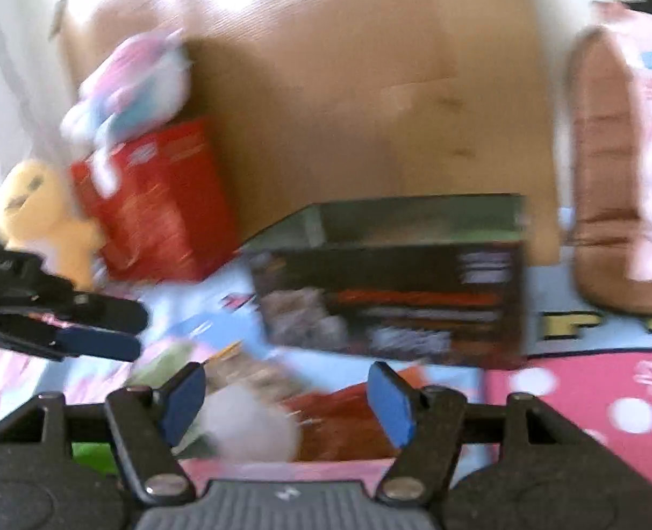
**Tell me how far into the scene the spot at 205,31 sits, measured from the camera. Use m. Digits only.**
0.438

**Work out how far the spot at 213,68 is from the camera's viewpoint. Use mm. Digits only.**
460

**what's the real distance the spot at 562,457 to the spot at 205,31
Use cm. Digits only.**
54.3

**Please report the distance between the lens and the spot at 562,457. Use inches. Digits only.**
2.3

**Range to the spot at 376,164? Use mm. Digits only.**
432

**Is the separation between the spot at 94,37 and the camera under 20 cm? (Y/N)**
N

